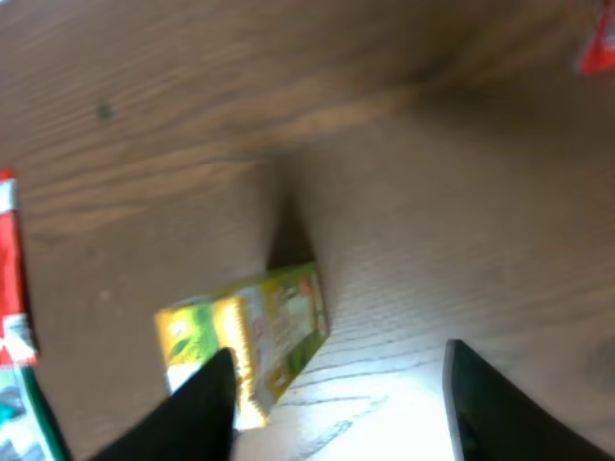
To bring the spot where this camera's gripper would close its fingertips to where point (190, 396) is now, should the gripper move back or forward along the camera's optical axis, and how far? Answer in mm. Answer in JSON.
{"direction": "back", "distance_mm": 22}

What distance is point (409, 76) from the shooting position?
0.272 m

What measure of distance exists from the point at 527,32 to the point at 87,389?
1.339 ft

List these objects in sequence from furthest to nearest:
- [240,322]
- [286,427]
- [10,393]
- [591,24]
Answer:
[10,393] → [286,427] → [591,24] → [240,322]

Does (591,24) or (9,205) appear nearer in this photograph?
(591,24)

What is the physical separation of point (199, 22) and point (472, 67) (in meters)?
0.197

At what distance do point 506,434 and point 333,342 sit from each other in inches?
9.20

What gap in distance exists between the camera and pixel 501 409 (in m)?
0.062

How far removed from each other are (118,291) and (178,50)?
18.7 centimetres

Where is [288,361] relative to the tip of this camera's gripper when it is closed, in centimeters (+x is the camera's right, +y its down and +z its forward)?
(-1.4, 2.9, 10.6)

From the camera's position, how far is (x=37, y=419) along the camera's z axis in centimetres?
33.5

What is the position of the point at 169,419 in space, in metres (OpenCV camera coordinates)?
(-0.021, 0.029, 0.066)

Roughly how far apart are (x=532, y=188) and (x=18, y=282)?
1.265 ft

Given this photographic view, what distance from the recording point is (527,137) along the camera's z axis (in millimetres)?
255

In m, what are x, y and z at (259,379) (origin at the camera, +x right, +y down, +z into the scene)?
(-0.019, 0.059, 0.166)

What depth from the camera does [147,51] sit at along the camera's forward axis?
1.041 ft

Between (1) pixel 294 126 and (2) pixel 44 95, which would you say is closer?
(1) pixel 294 126

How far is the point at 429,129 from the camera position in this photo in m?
0.269

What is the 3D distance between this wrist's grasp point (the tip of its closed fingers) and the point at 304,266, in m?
0.181

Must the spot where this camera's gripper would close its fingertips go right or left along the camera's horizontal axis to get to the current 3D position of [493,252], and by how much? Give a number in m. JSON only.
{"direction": "right", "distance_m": 0.115}

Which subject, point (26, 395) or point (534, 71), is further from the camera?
point (26, 395)

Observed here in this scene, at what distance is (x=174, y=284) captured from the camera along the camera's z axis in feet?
1.033

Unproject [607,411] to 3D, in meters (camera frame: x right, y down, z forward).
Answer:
(0.188, 0.113, 0.246)

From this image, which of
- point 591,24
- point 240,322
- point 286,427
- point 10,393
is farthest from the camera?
point 10,393

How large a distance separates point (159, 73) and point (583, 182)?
0.303 meters

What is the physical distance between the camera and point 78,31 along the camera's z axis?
13.03 inches

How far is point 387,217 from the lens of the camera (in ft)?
0.909
